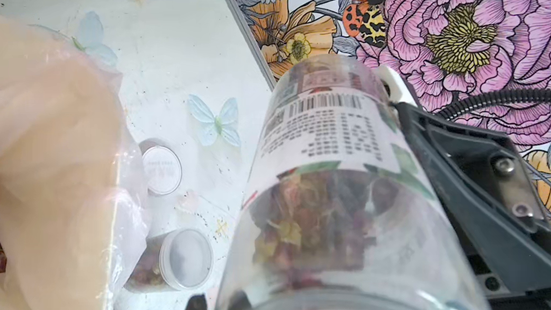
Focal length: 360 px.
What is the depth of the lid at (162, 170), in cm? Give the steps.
True size ~ 6.4 cm
Edge pixels: (158, 145), (167, 193)
Size in the image = sqrt((167 - 158)**2 + (193 - 145)**2) = 49 px
Distance from the camera = focal length * true size / size in the image = 360 * 6.4 / 49 = 47.0 cm
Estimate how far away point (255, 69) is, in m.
0.718
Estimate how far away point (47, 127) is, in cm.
22.9
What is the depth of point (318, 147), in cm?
10.5
